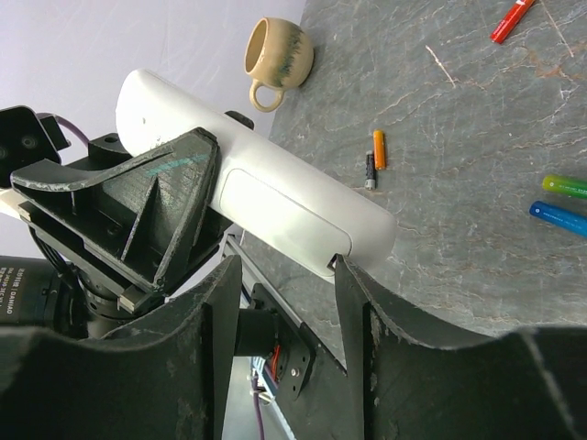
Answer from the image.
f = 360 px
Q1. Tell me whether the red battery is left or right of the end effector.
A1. right

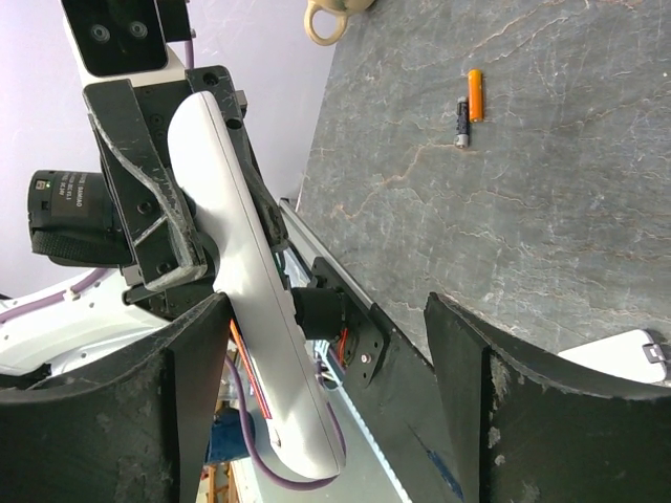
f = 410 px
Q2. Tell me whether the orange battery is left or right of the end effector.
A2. right

